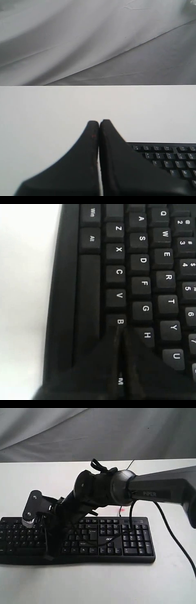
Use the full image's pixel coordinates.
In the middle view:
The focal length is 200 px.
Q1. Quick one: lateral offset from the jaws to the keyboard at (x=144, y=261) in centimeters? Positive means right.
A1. +1.8

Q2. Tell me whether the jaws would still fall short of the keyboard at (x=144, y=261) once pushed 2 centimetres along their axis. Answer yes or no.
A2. yes

